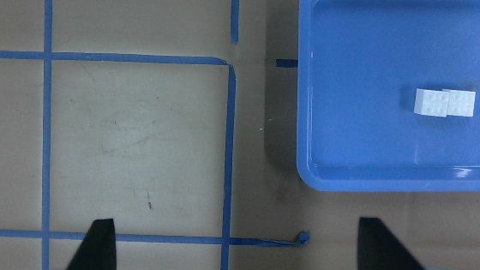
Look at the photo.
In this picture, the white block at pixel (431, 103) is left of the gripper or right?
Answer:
The white block at pixel (431, 103)? right.
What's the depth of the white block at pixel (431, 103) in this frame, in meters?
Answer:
It's 0.499m away.
